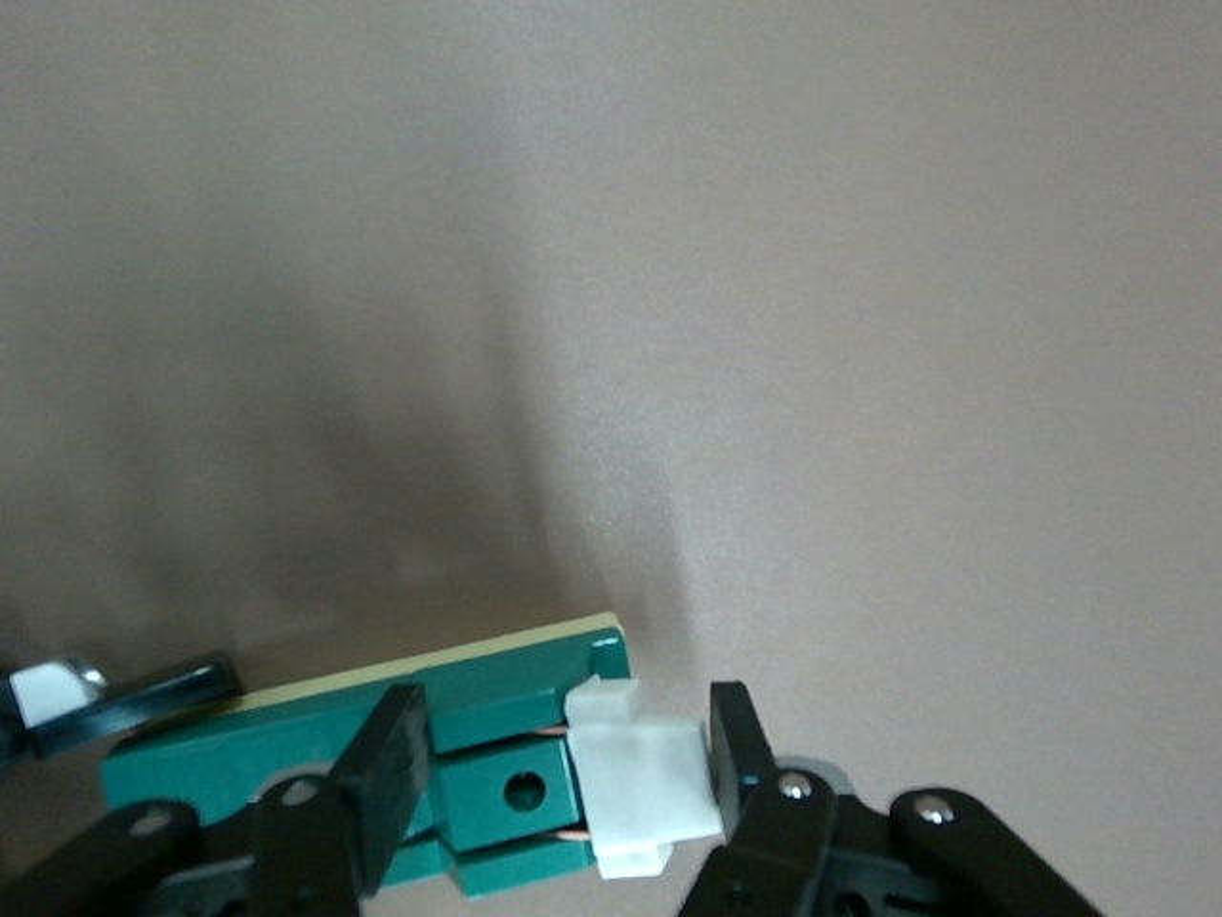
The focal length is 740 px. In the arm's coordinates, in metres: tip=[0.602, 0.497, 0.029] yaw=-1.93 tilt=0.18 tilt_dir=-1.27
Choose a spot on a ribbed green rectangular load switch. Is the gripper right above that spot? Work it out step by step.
Ribbed green rectangular load switch: at (493, 810)
Spot straight below the gripper: (567, 730)
Offset right in the image: about -0.016 m
Offset up in the image: about -0.015 m
Image right, in the arm's axes = (cos(yaw), sin(yaw)) = (cos(-1.93), sin(-1.93)) = (-0.352, -0.936)
Image up, in the arm's axes = (-sin(yaw), cos(yaw)) = (0.936, -0.352)
Move = offset right * image right + offset up * image up = -0.016 * (-0.352, -0.936) + (-0.015) * (0.936, -0.352) = (-0.008, 0.020) m
Target = tip + move = (0.602, 0.497) + (-0.008, 0.020) = (0.594, 0.517) m
Distance to move = sqrt((-0.008)^2 + 0.020^2) = 0.022 m
Lined up (within 0.02 m)? 0.022 >= 0.02, so no
